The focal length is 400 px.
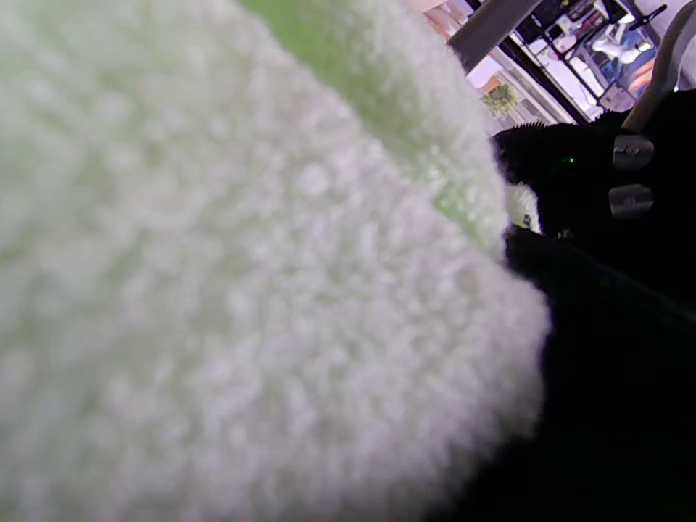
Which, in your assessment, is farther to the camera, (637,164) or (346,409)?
(637,164)

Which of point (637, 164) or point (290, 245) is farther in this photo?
point (637, 164)

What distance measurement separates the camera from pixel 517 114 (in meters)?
0.805

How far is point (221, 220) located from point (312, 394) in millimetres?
24

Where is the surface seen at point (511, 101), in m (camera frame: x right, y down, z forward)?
(0.327, -0.319, 0.815)

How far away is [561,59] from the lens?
3204 mm

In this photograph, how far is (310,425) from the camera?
4.8cm

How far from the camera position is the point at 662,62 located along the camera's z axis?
149mm

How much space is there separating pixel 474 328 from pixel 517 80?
0.947 metres

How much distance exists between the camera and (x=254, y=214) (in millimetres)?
50

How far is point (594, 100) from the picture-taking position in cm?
329.4

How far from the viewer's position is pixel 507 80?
2.742 ft

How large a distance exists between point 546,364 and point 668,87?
0.139 metres

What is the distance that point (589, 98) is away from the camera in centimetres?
328.0

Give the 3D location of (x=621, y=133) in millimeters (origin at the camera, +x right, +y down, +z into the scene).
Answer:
(97, -45, 145)

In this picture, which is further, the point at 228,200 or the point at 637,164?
the point at 637,164

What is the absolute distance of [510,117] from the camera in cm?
79.4

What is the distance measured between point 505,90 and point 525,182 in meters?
0.783

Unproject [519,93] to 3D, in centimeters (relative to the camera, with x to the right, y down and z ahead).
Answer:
(35.1, -34.5, 83.5)
